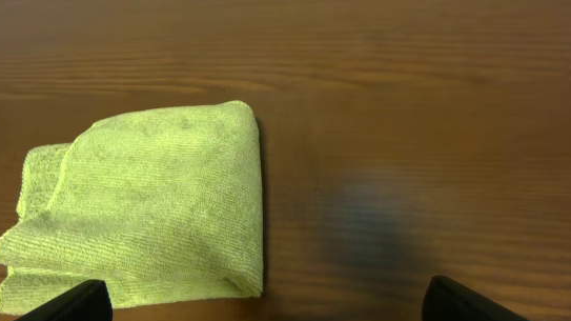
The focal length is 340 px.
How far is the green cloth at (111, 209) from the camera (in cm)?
20.5
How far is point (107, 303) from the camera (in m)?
0.10
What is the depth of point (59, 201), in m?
0.20
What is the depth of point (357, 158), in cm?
24.4
